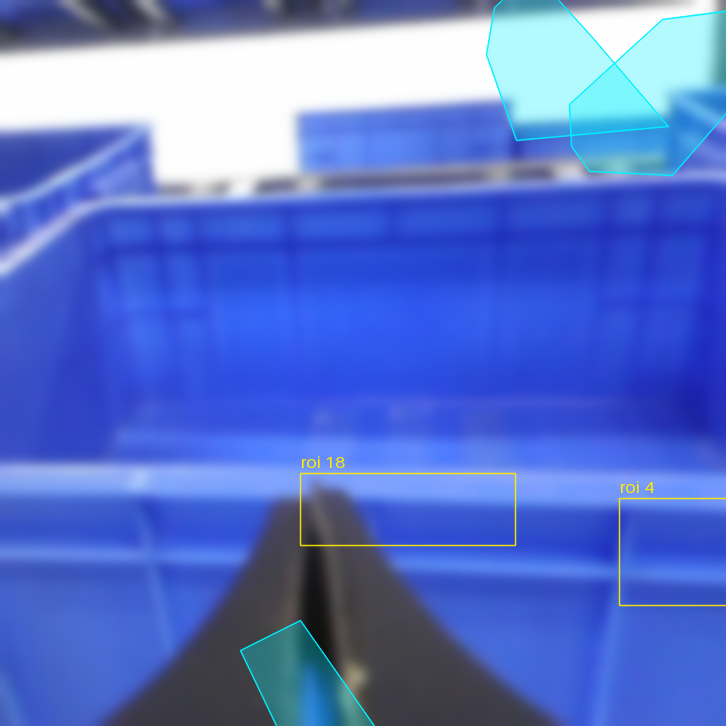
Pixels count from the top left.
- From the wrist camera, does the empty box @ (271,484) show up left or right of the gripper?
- left
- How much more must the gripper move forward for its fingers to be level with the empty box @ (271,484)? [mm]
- 89 mm
